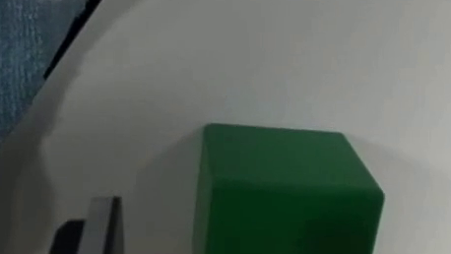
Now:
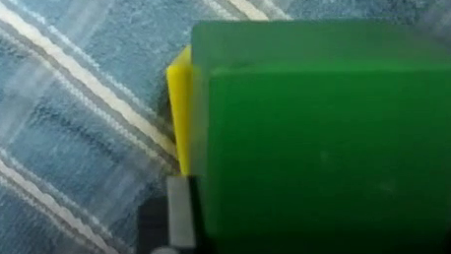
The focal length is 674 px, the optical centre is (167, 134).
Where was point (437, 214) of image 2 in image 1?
moved
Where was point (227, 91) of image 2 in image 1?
moved
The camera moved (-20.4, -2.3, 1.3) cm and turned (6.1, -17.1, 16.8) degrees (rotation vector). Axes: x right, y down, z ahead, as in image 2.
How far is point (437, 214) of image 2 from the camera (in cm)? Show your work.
Same point in image 1: it moved, so can't triangulate
Estimated depth ≈ 13.7 cm
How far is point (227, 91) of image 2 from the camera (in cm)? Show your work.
Same point in image 1: it moved, so can't triangulate
Estimated depth ≈ 12.7 cm
